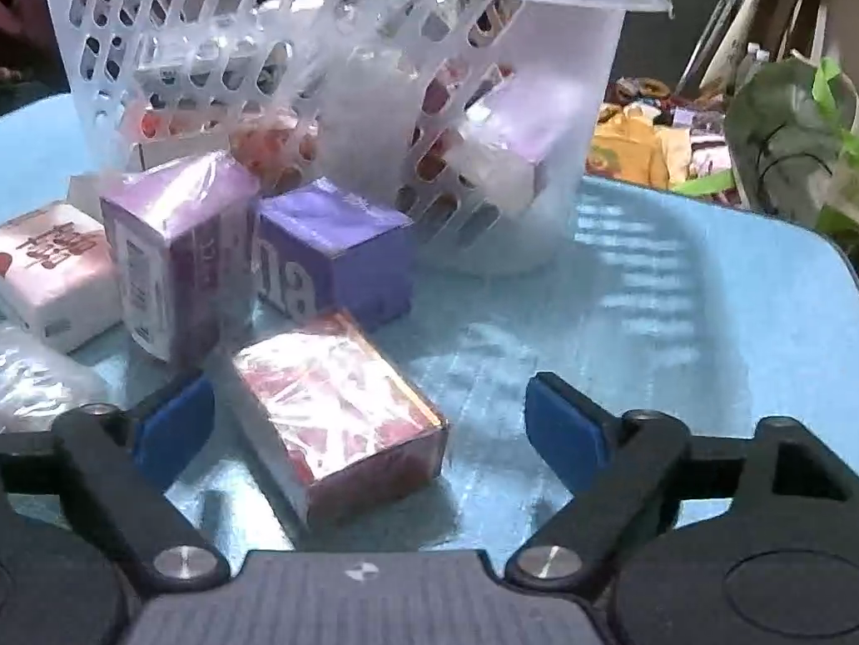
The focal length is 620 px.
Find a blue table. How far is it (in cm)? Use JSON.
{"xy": [712, 310], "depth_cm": 23.0}
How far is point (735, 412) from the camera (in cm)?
18.0
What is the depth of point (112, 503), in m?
0.066
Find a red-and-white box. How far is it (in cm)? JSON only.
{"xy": [338, 410], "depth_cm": 15.1}
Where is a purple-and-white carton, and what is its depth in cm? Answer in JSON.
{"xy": [180, 252], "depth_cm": 16.6}
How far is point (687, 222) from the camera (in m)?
0.296
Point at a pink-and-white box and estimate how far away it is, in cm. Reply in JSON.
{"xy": [47, 268], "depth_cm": 19.8}
